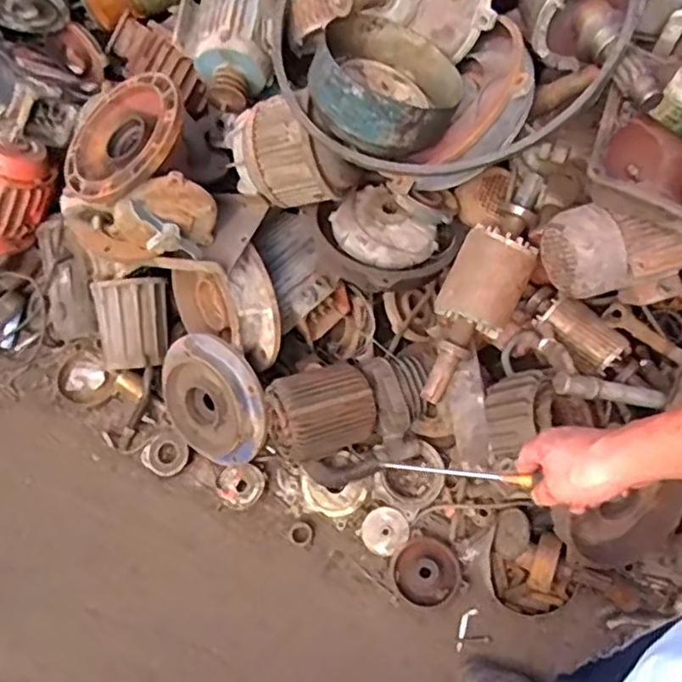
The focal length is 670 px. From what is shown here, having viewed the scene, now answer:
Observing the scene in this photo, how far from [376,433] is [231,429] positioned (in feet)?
0.980

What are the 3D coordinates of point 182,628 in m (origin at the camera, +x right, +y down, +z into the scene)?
(-0.320, 0.583, 1.346)

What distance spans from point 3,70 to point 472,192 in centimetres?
95.5

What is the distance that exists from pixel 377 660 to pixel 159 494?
56.9 cm

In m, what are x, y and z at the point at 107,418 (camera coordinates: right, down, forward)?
(-0.534, 0.178, 1.522)

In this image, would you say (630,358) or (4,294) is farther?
(4,294)

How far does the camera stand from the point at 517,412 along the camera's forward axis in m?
1.184

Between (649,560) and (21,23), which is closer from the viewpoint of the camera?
(649,560)

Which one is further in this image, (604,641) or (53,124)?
(53,124)

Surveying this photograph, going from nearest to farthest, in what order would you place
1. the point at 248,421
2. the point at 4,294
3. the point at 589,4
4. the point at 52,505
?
the point at 589,4 < the point at 248,421 < the point at 52,505 < the point at 4,294

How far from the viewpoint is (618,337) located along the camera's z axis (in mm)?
1268

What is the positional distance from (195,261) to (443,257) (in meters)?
0.471

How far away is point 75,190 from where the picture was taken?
117.4cm

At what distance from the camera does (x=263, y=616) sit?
1.336 metres

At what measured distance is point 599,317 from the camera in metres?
1.277

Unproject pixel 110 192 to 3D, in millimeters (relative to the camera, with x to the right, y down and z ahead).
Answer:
(-394, -253, 1139)

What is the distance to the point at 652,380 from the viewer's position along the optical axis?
1261 mm

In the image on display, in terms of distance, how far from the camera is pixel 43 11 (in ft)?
4.360

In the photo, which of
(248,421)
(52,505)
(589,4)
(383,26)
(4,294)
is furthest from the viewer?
(4,294)

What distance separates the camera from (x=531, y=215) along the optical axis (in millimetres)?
1229

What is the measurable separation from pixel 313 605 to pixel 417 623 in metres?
0.209

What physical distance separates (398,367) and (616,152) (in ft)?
1.796

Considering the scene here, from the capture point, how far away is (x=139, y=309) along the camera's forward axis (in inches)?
56.46
